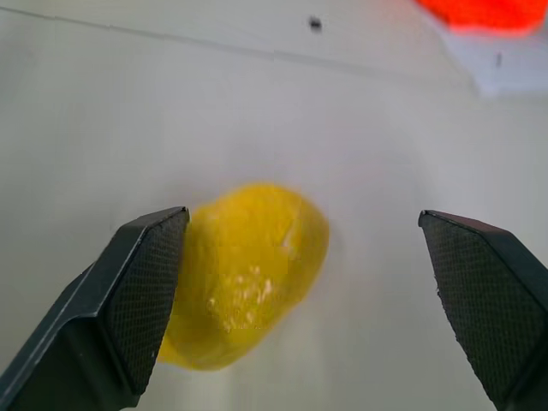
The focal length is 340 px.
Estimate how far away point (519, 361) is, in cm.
6.1
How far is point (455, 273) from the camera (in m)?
0.082
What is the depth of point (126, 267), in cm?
6.4
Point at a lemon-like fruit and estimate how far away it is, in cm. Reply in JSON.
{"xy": [248, 274], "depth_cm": 10.0}
